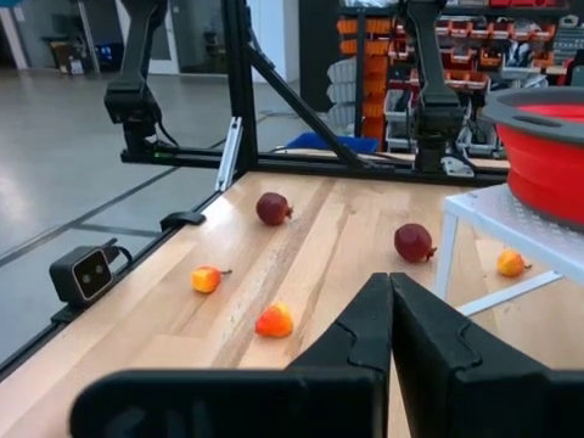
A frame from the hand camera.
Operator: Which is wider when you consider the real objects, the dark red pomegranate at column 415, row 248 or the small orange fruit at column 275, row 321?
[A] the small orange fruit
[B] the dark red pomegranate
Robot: [B]
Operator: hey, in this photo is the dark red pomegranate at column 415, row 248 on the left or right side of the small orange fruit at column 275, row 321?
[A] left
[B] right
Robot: [B]
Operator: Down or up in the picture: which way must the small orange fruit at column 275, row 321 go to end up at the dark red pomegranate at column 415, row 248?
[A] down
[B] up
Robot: [B]
